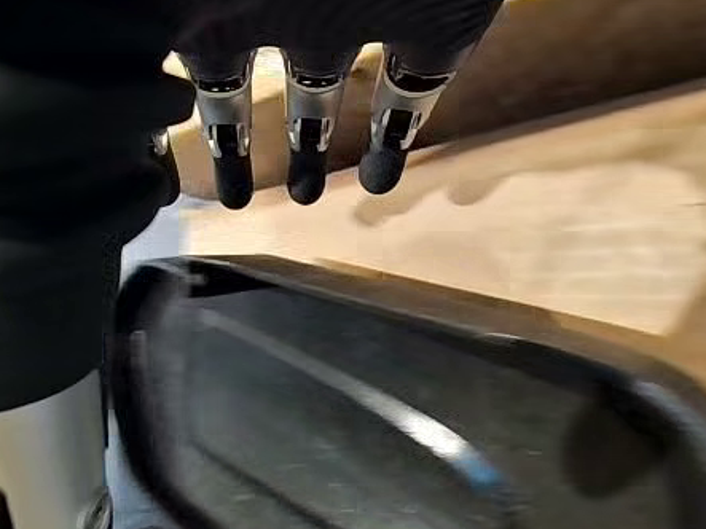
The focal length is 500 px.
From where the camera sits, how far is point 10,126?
0.04 m

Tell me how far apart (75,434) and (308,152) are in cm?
12.6

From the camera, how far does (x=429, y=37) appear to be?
9.4 cm

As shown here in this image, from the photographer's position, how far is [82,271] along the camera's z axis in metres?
0.06

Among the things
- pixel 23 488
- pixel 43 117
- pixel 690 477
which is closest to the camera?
pixel 43 117

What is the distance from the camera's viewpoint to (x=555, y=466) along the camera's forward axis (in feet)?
0.51

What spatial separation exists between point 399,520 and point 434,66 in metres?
0.15

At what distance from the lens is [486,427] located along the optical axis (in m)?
0.17

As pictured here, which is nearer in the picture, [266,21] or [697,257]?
[266,21]

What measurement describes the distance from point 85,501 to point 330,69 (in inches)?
4.33

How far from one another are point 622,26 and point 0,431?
225mm

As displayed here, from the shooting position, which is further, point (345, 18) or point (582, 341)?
point (582, 341)

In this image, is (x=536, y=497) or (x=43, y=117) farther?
(x=536, y=497)

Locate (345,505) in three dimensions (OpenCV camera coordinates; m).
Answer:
(-0.003, 0.092, 0.191)

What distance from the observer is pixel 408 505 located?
17.9 cm

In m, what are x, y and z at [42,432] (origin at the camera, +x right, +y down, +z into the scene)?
(-0.045, 0.024, 0.067)

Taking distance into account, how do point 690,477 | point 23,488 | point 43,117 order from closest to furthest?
point 43,117
point 23,488
point 690,477

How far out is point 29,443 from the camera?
0.07 m

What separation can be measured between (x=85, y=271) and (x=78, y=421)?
0.03m

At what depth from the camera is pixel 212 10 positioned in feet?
0.20

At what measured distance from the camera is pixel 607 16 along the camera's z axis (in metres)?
0.20

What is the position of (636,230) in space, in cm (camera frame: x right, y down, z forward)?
(9.9, -1.2, 19.5)
